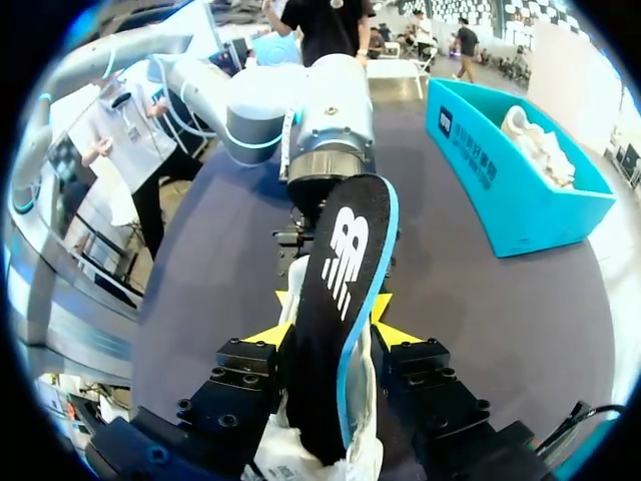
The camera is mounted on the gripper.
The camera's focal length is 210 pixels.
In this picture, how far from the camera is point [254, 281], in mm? 280 mm
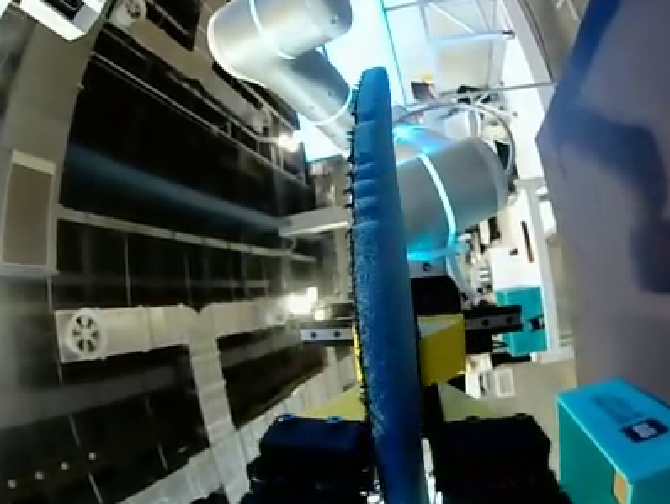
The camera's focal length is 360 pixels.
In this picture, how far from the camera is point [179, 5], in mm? 4432 mm
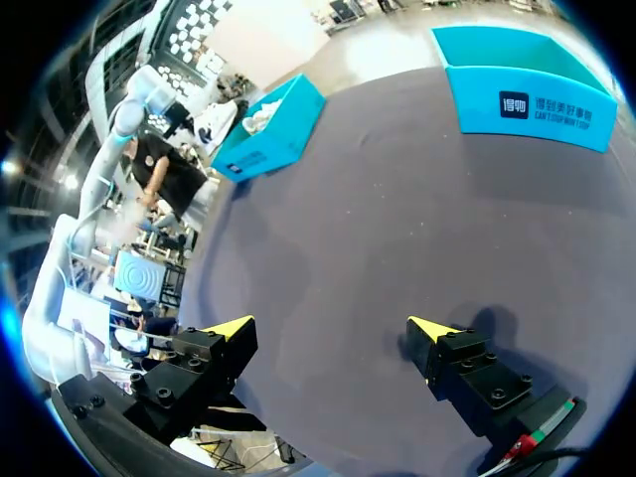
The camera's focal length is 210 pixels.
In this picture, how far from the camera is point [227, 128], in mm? 420 mm
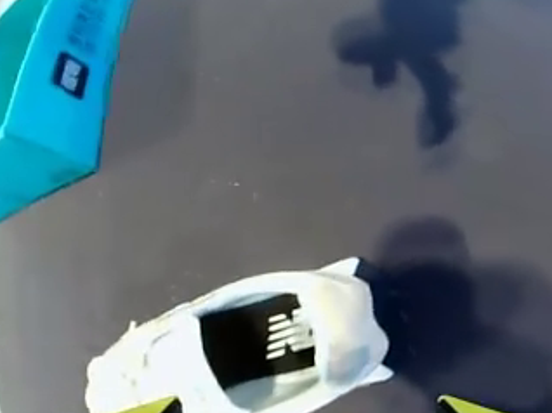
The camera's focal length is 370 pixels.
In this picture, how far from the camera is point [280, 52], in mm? 355 mm
